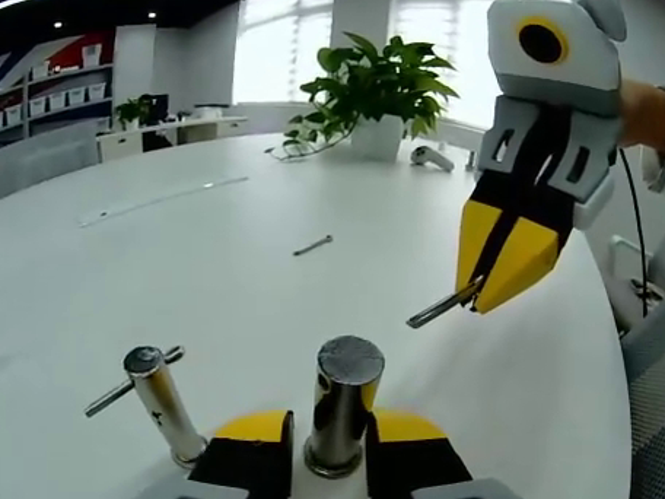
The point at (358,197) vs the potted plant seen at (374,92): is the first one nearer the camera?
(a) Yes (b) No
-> a
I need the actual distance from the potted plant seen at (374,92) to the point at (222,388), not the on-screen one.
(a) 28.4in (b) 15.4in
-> a
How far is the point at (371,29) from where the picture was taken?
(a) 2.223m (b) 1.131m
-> a
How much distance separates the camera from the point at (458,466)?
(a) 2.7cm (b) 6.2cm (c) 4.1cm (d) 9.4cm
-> b
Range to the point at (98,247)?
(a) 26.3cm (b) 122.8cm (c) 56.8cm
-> a
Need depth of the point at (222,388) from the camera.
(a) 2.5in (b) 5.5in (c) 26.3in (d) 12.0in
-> b
